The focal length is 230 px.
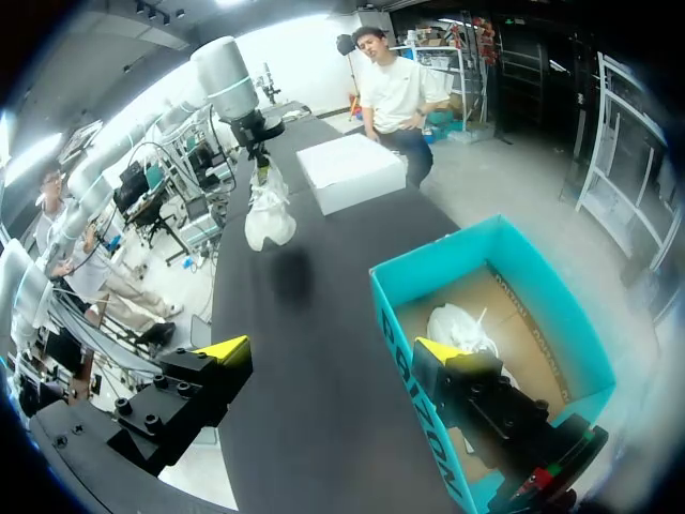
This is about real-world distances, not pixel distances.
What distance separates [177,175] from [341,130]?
9.315 feet

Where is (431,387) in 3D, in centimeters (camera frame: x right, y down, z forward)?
(4.4, 5.8, 8.5)

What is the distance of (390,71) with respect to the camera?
40.46 inches

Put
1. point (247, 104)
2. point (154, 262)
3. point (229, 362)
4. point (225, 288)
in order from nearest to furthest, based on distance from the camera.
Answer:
point (229, 362), point (247, 104), point (225, 288), point (154, 262)

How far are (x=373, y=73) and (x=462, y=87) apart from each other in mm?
2171

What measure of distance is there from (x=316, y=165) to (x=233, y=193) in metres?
0.52

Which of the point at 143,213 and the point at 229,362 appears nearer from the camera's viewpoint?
the point at 229,362

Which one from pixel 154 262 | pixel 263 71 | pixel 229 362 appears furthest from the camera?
pixel 154 262

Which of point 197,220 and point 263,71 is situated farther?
point 197,220

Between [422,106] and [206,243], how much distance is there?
2290 mm

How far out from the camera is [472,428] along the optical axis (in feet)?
0.15

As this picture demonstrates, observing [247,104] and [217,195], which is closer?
[247,104]

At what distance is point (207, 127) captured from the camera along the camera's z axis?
273.9cm

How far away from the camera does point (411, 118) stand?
125.2 centimetres

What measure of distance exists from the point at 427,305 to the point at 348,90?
203.00 inches

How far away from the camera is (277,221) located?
0.41 meters

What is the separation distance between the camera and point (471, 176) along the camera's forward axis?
1.93 m

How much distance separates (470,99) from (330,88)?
293.5 cm

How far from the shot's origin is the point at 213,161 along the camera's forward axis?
2.94 meters

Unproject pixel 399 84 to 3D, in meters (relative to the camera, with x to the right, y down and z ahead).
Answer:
(0.411, -1.119, 1.078)

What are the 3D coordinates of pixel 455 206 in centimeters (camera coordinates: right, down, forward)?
(102.7, -45.7, 170.3)

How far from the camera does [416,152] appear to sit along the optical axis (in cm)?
126.3

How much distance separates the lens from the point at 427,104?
1144 millimetres
